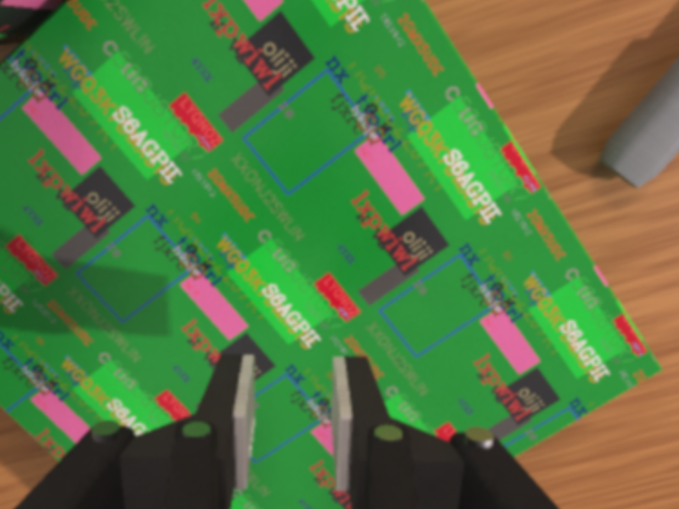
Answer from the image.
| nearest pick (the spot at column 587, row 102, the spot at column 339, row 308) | The spot at column 339, row 308. |
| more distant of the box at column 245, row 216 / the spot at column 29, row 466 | The spot at column 29, row 466. |
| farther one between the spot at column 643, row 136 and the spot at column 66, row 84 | The spot at column 643, row 136. |
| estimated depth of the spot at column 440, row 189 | 165 millimetres. |
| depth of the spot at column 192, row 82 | 155 millimetres. |
